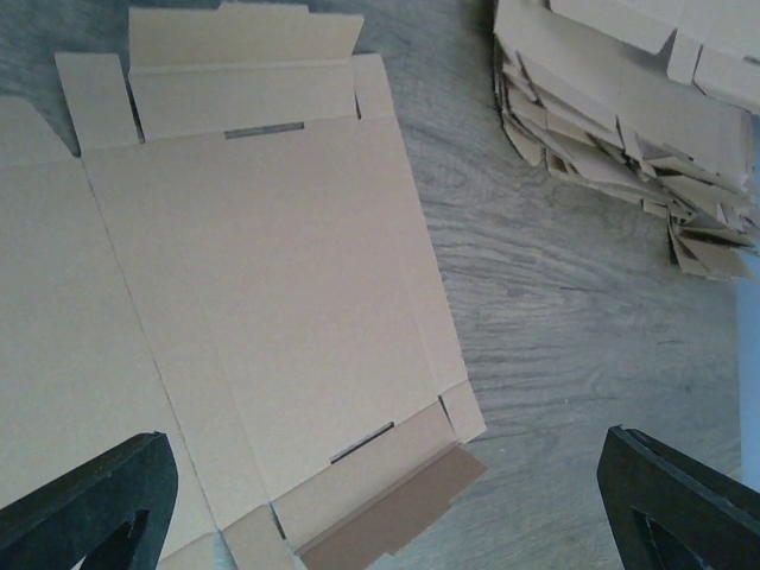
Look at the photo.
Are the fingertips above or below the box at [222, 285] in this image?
below
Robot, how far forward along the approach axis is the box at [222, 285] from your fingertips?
about 15 centimetres
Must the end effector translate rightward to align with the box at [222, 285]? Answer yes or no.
no
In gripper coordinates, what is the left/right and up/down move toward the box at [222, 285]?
left by 9 centimetres, then down by 3 centimetres
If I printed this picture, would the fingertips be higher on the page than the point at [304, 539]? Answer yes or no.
yes
